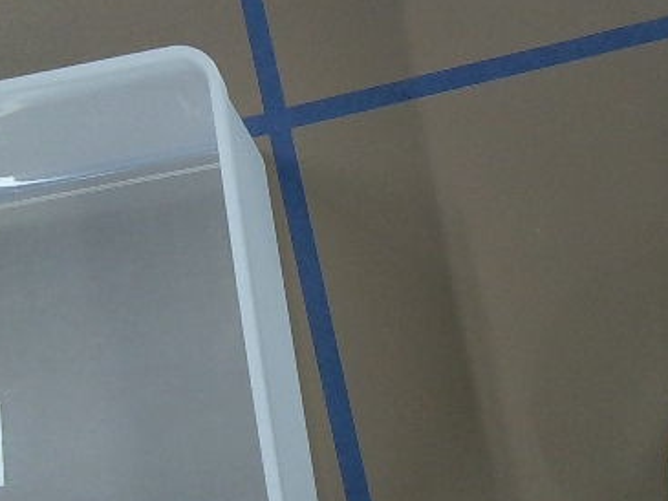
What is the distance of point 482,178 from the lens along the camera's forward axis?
1.211ft

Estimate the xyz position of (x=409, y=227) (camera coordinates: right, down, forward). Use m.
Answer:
(0.033, -0.010, 0.371)

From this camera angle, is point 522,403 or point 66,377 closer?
point 522,403

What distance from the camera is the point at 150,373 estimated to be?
1.241ft

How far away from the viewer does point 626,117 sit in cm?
36.3

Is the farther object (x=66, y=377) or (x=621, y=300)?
(x=66, y=377)

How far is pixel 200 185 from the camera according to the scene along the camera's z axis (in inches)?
15.16

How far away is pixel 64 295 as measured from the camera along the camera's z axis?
388 mm

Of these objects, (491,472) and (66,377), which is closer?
(491,472)

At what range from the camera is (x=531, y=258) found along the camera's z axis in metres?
0.363

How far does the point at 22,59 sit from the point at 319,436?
219 mm

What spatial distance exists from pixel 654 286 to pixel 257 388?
18.1cm

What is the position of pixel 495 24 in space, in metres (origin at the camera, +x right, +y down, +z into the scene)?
(0.073, -0.102, 0.376)

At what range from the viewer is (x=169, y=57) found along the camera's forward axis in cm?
28.6

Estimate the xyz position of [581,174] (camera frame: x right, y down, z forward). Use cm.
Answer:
(10.8, -3.3, 36.3)

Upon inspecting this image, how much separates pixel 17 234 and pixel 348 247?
0.483 feet

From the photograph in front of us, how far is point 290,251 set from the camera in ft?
1.237

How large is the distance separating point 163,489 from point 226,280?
90mm

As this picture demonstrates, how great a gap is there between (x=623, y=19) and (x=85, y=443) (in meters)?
0.299

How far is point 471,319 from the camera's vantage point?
0.363m

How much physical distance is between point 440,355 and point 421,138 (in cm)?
9.6
